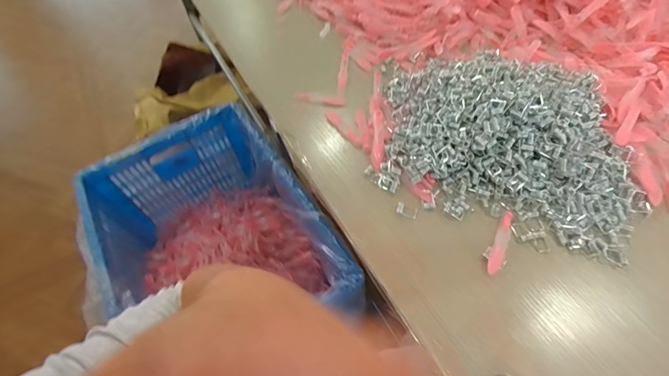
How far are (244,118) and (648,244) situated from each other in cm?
90.5

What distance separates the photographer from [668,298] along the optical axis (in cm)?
34.2

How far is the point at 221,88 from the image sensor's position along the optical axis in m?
1.468

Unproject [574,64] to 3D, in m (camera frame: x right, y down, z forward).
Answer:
(0.346, -0.178, 0.514)

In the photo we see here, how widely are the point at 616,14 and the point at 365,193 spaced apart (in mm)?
474

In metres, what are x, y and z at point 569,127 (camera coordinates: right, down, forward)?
(0.268, -0.069, 0.407)

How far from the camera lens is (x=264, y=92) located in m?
1.184

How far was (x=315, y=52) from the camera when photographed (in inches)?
44.14

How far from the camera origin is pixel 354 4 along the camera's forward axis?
63.6 centimetres

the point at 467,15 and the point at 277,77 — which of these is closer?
the point at 467,15

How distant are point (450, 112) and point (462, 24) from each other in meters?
0.246

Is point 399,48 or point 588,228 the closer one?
point 588,228

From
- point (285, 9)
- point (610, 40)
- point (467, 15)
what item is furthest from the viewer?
point (285, 9)

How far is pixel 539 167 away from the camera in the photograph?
406 mm

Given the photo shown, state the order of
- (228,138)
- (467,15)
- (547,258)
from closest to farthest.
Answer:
(547,258) → (467,15) → (228,138)

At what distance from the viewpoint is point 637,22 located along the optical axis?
50.3cm

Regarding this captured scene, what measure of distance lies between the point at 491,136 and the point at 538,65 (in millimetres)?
161

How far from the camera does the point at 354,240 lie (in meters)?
0.422

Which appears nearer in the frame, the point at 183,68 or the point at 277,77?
the point at 277,77

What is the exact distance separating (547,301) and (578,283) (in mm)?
39

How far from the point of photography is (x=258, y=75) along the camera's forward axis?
3.723 feet

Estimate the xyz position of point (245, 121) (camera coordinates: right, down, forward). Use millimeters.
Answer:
(-249, -187, 1002)

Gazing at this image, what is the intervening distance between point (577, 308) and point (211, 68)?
156.3 centimetres
